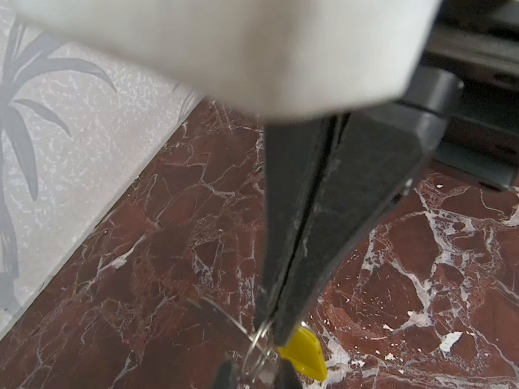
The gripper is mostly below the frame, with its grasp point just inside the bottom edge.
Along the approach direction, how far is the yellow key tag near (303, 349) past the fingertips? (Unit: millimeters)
26 mm
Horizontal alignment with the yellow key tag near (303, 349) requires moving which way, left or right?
right
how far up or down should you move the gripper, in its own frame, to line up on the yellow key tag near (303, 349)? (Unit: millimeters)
down: 20 mm
